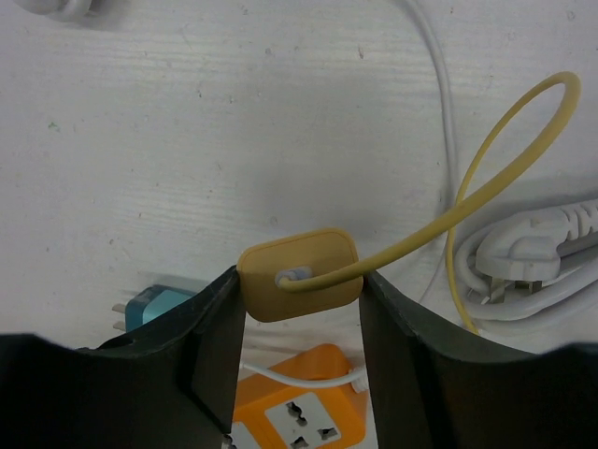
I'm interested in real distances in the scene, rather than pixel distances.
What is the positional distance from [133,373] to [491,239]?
0.544ft

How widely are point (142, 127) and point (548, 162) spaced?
8.10 inches

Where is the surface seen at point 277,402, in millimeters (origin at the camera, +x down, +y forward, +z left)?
(97, 205, 17)

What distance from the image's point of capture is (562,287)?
15.5 cm

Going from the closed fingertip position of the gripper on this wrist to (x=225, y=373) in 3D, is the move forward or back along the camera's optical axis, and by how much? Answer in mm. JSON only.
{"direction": "back", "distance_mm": 45}

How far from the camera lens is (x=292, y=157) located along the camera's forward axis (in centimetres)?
19.0

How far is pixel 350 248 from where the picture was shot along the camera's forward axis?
0.452 ft

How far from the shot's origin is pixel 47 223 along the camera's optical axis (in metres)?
0.22

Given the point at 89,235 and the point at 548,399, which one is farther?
the point at 89,235

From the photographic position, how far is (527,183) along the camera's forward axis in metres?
0.18

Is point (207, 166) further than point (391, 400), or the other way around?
point (207, 166)

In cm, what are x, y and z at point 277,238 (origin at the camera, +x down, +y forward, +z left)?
(0.4, 20.6, 1.6)

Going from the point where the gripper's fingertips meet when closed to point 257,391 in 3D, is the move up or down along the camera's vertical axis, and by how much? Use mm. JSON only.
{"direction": "down", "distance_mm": 76}

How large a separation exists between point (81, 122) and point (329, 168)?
135mm

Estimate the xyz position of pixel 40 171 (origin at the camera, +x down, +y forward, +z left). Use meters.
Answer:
(-0.034, 0.208, 0.152)

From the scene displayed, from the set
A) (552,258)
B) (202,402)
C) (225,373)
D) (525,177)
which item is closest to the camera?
(202,402)

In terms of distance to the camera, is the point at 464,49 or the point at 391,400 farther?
the point at 464,49

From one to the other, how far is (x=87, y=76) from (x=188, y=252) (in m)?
0.10

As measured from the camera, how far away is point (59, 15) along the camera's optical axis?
17.1 centimetres

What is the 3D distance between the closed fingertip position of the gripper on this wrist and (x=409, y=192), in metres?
0.08

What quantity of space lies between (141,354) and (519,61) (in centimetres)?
18.8

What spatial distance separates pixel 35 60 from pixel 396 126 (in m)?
0.19

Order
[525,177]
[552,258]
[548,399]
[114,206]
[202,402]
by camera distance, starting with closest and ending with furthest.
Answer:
[548,399] → [202,402] → [552,258] → [525,177] → [114,206]

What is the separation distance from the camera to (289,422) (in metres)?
0.21

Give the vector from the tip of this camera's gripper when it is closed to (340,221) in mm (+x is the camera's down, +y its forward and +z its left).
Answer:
(-23, 49, -20)

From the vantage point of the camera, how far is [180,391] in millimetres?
69

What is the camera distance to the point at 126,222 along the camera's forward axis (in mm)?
213
